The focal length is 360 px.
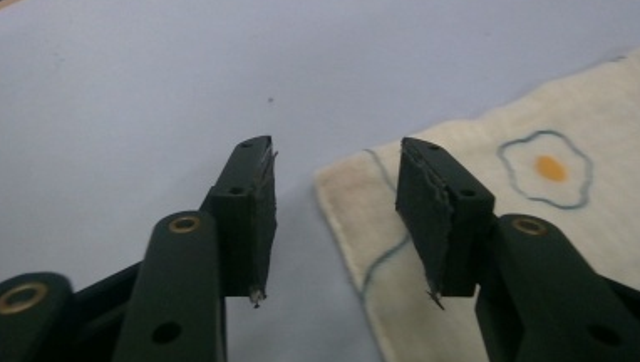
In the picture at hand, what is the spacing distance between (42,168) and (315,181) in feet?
0.345

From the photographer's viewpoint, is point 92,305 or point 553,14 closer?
point 92,305

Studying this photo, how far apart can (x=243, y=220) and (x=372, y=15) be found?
4.72 inches

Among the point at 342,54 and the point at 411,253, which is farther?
the point at 342,54

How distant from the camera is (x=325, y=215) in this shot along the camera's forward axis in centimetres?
12.2

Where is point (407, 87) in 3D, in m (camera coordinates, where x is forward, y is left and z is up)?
(0.141, -0.034, 0.036)

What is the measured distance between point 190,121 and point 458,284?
111mm

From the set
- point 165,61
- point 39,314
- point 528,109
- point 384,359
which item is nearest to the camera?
point 39,314

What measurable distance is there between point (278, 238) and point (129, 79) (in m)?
0.097

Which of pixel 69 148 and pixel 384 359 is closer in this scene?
pixel 384 359

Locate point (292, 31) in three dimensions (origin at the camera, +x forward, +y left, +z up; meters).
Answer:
(0.157, 0.012, 0.066)

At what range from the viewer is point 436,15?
15.5 cm

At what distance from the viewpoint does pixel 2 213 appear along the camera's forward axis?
0.420ft

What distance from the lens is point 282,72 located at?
0.147 meters

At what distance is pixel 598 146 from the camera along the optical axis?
0.126m

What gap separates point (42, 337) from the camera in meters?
0.049

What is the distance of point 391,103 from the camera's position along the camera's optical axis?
13.8cm

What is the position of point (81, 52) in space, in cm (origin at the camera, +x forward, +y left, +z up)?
(16.0, 10.8, 5.8)

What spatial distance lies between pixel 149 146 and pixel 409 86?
103 mm

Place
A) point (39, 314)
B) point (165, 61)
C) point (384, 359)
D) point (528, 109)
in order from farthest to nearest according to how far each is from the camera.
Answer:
point (165, 61) → point (528, 109) → point (384, 359) → point (39, 314)

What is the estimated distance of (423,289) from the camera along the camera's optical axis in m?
0.110

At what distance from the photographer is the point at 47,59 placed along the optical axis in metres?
0.159

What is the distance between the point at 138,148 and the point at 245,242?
8.3cm
